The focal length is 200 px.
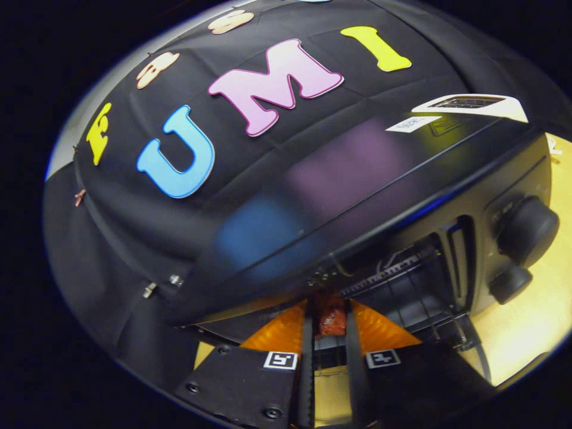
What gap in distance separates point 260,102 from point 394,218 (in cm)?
61.2

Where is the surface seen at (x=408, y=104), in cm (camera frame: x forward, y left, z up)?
(44.0, -36.6, 42.3)

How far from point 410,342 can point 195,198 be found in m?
0.701

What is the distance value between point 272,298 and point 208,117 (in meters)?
0.659

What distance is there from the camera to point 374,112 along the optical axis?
473 millimetres

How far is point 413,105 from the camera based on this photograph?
0.437m

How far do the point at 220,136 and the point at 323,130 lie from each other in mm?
320

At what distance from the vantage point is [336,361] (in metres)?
0.147

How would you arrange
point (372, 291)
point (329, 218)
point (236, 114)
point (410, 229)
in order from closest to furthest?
point (410, 229) → point (329, 218) → point (372, 291) → point (236, 114)

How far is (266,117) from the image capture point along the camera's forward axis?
520 mm

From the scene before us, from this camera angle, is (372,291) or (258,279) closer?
(258,279)

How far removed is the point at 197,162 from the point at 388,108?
2.099ft

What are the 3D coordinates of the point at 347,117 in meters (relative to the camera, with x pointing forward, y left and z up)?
(0.493, -0.167, 0.334)

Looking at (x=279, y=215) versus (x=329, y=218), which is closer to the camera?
(x=329, y=218)

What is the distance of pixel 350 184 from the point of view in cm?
8.6

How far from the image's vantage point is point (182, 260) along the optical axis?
2.333 feet

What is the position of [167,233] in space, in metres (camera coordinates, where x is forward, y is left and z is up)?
(0.675, 0.484, -0.079)

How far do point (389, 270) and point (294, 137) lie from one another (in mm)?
490

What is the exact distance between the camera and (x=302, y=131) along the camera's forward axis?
52.7cm

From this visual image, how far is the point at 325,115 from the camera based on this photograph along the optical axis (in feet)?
1.640

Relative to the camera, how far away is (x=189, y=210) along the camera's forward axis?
0.649m

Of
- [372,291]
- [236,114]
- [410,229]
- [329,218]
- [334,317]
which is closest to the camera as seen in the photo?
[410,229]

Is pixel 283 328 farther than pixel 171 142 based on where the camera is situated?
No
